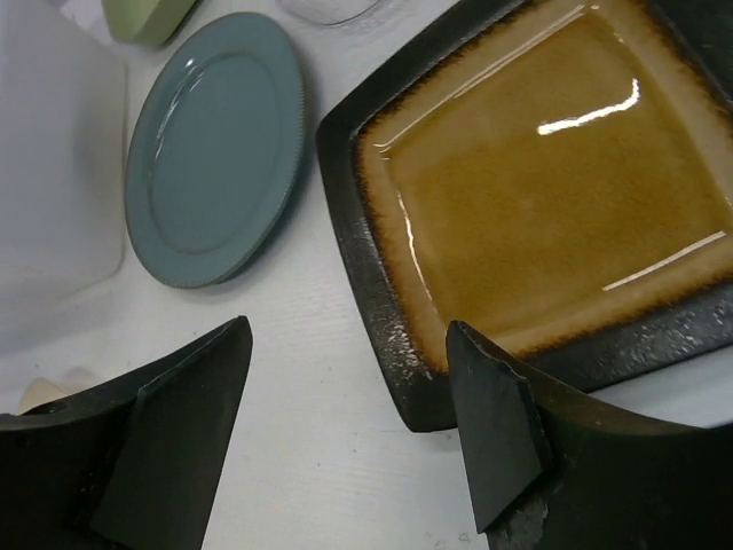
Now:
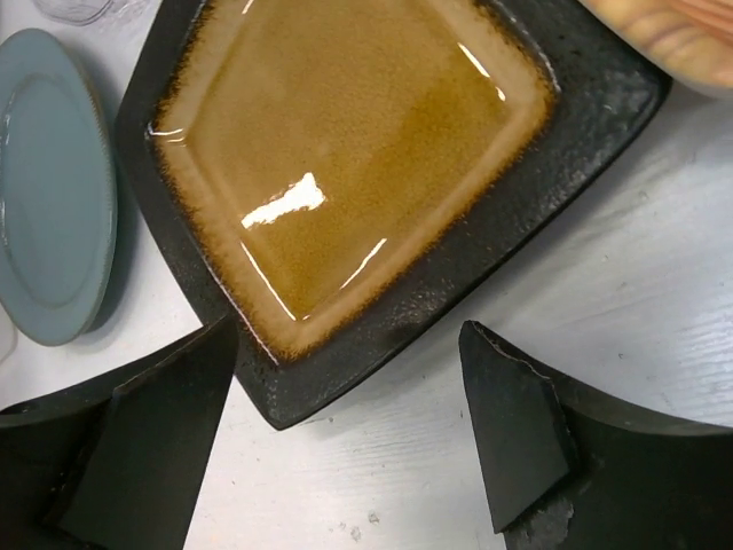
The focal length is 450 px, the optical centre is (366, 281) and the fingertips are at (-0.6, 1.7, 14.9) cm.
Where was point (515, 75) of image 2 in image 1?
out of view
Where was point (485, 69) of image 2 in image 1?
[717, 186]
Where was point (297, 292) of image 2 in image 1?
[459, 316]
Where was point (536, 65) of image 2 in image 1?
out of view
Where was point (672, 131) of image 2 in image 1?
out of view
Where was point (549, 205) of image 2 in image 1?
out of view
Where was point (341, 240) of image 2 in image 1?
[521, 285]
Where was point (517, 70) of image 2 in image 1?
out of view
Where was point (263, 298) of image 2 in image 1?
[426, 311]
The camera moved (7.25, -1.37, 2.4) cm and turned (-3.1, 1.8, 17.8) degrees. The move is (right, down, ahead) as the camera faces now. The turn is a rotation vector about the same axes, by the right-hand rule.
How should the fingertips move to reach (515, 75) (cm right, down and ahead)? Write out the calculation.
Same point in image 1: out of view, so can't triangulate
Estimated depth ≈ 13.9 cm
Right of the camera ≈ 4.7 cm
Down from the camera ≈ -6.5 cm
From the fingertips = (right, down, depth) - fingertips = (4.7, -6.5, 13.9) - (-0.6, 1.7, 14.9) = (5.3, -8.2, -1.0) cm
Between the fingers? no
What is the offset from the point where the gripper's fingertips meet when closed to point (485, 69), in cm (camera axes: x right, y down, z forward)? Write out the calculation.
Same point in image 1: (717, 186)
Lens distortion: small
Without the rotation = (717, 186) rotated by (3.1, -1.8, -17.8) degrees = (652, 62)
Disparity in x = 652 - 485 = 167 px
Pixels from centre = 652 - 366 = 286 px
Depth = (focal length * move right - pixels from centre * move ahead) / disparity = (450 * 7.25 - 286 * 2.4) / 167 = (3262.5 - 686.4) / 167 = 2576.1 / 167 = 15.4 cm
Right of the camera = (x - centre x) * depth / focal length = (485 - 366) * 15.4 / 450 = 4.1 cm
Down from the camera = (y - centre y) * depth / focal length = (69 - 281) * 15.4 / 450 = -7.3 cm
From the fingertips = (right, down, depth) - fingertips = (4.1, -7.3, 15.4) - (-0.6, 1.7, 14.9) = (4.7, -9.0, 0.5) cm
Between the fingers? no
